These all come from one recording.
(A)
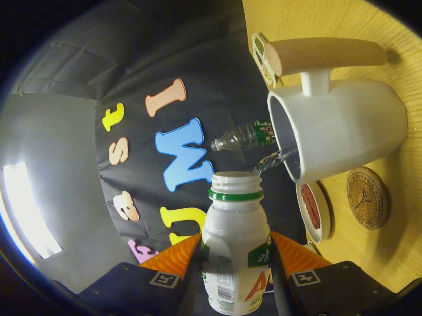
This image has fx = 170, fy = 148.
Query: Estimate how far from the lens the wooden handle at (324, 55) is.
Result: The wooden handle at (324, 55) sits about 0.042 meters away.
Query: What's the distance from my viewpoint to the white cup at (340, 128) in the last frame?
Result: It's 0.061 meters away.
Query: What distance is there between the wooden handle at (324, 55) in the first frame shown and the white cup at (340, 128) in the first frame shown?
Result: The distance is about 0.041 meters.
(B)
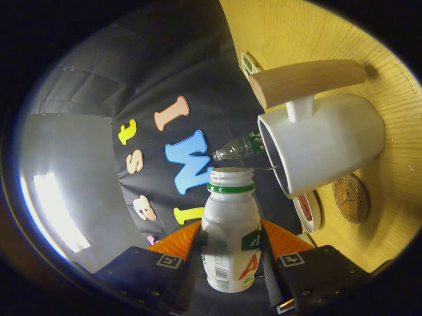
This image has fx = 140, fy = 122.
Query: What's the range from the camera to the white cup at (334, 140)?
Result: It's 0.057 meters away.
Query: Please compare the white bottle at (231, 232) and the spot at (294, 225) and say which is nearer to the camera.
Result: The white bottle at (231, 232) sits closer.
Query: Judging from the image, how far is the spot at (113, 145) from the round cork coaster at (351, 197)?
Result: Roughly 1.589 meters.
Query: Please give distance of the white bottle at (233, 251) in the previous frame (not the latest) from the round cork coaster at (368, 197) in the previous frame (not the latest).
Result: About 0.148 meters apart.
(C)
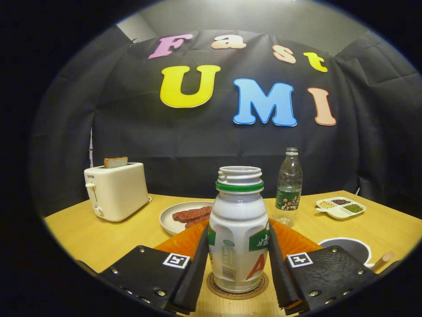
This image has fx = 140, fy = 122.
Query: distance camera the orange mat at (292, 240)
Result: Approximately 0.080 meters.
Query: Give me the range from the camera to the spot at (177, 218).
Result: Somewhere near 0.285 meters.
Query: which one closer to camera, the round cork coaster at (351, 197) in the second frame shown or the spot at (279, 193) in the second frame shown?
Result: The nearer one is the round cork coaster at (351, 197) in the second frame shown.
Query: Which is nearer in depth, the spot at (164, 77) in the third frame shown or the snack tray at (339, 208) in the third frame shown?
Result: Looks like the snack tray at (339, 208) in the third frame shown.
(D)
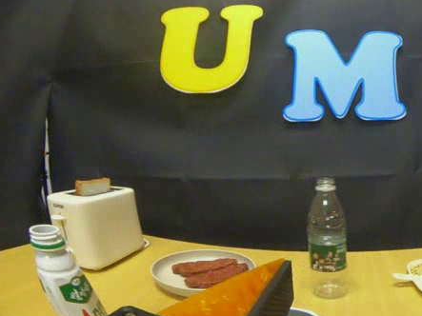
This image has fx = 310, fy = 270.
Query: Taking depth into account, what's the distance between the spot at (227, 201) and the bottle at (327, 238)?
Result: Straight line: 0.434 meters.
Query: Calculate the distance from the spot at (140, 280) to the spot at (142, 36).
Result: roughly 0.797 meters
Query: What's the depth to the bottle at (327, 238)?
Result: Approximately 0.443 meters.
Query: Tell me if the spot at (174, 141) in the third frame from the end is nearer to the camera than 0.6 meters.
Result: No.
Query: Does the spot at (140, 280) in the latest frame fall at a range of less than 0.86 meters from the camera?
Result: Yes.
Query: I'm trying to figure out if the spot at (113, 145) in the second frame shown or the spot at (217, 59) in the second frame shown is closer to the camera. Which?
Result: It's the spot at (217, 59) in the second frame shown.
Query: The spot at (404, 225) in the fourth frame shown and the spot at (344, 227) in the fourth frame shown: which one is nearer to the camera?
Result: The spot at (344, 227) in the fourth frame shown, by the look of it.
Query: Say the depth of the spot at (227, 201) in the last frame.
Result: 0.857 meters from the camera.
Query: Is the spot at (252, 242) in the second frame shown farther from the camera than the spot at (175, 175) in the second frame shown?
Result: No.
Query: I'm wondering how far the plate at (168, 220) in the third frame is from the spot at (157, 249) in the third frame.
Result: My estimate is 0.234 meters.
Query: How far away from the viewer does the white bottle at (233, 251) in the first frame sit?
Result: Roughly 0.088 meters.
